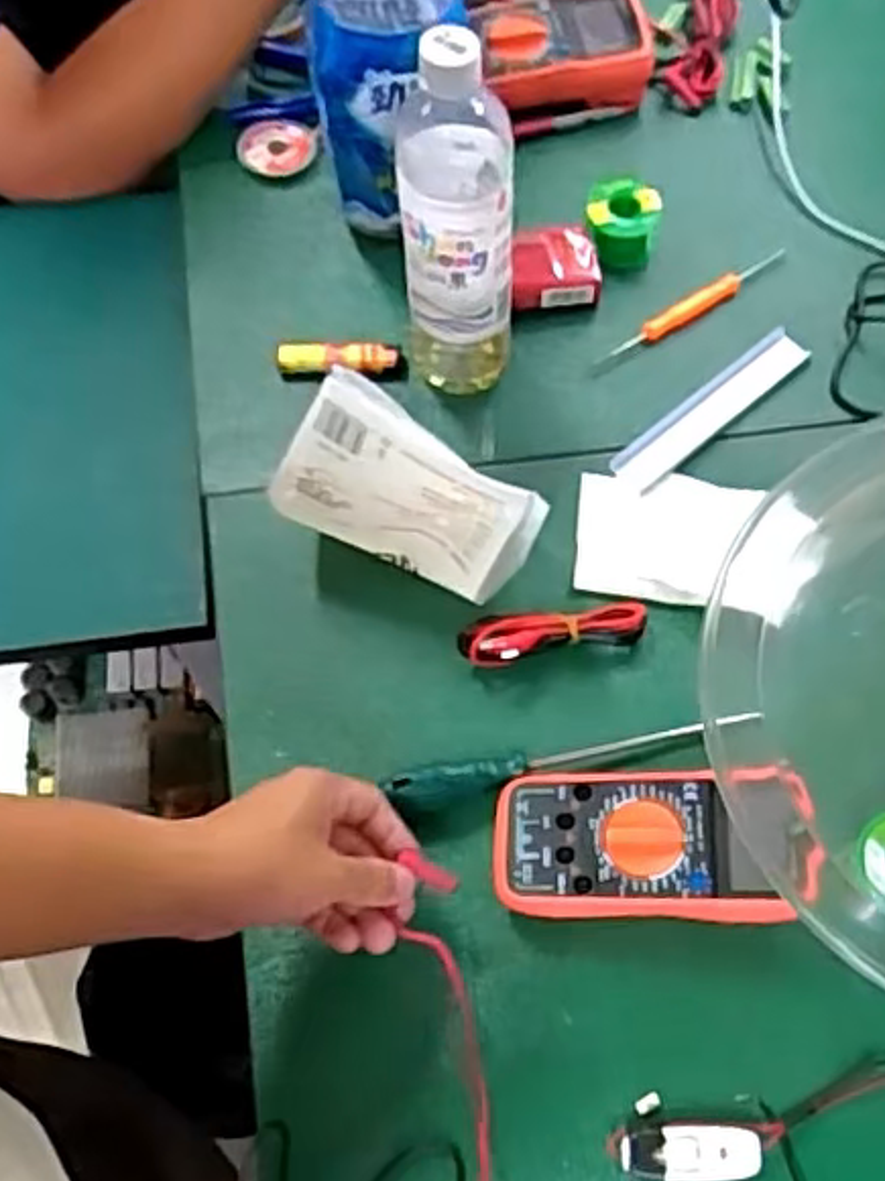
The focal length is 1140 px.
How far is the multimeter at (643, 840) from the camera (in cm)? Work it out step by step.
Opposite edges: (499, 903), (789, 903)
True size across the line of sight ≈ 16.0 cm
Size in the image = 789 - 499 = 290 px
Distance from the camera = focal length · true size / size in the image = 1140 · 16.0 / 290 = 62.9 cm
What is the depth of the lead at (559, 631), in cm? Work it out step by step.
Opposite edges: (457, 648), (647, 616)
True size across the line of sight ≈ 11.5 cm
Size in the image = √((647 - 457)² + (648 - 616)²) = 193 px
Distance from the camera = focal length · true size / size in the image = 1140 · 11.5 / 193 = 67.9 cm
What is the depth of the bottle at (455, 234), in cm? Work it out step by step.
Opposite edges: (453, 25), (453, 397)
True size across the line of sight ≈ 21.5 cm
Size in the image = 397 - 25 = 372 px
Distance from the camera = focal length · true size / size in the image = 1140 · 21.5 / 372 = 65.9 cm
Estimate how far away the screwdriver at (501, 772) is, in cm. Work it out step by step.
Opposite edges: (399, 808), (759, 712)
True size across the line of sight ≈ 21.5 cm
Size in the image = √((759 - 399)² + (808 - 712)²) = 373 px
Distance from the camera = focal length · true size / size in the image = 1140 · 21.5 / 373 = 65.7 cm
